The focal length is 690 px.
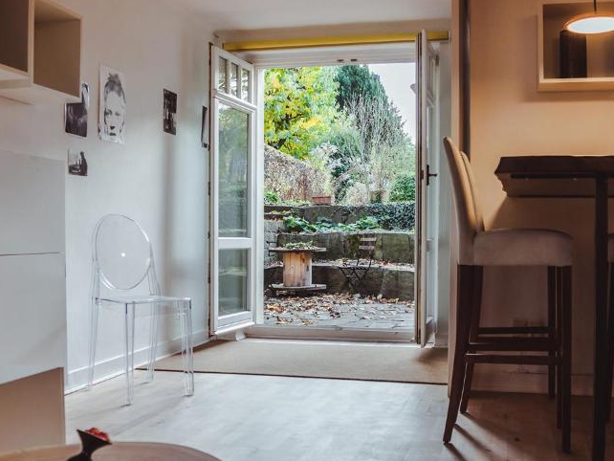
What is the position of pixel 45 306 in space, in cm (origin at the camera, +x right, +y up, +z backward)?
(-120, -35, -328)

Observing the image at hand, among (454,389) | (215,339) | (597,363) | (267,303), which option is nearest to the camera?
(597,363)

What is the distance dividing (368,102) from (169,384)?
27.5 feet

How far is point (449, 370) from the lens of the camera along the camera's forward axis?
395 cm

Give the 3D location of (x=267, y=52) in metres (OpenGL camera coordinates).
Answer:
(-0.31, 1.42, -5.63)

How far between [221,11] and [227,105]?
2.21 feet

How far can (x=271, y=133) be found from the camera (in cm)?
1105

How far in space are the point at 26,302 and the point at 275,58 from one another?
322 cm

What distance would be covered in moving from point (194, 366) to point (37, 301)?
126cm

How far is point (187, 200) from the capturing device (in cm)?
502

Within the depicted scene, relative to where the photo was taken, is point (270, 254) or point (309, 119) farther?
point (309, 119)

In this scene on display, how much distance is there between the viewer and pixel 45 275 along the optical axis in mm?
3293

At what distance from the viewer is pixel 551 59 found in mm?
3507

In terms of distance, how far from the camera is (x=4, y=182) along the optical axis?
122 inches

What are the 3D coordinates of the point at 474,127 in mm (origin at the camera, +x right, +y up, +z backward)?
(875, 534, -3577)

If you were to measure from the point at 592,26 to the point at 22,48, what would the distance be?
2382mm

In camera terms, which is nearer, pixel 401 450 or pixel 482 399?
pixel 401 450

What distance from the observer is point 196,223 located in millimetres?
5166

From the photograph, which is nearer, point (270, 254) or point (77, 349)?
point (77, 349)

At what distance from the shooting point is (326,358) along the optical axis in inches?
178

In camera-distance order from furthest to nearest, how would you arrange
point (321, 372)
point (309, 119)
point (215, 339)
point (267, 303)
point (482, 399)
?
point (309, 119), point (267, 303), point (215, 339), point (321, 372), point (482, 399)

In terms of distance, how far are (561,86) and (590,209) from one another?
24.8 inches

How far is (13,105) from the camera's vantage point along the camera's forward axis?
3.28m
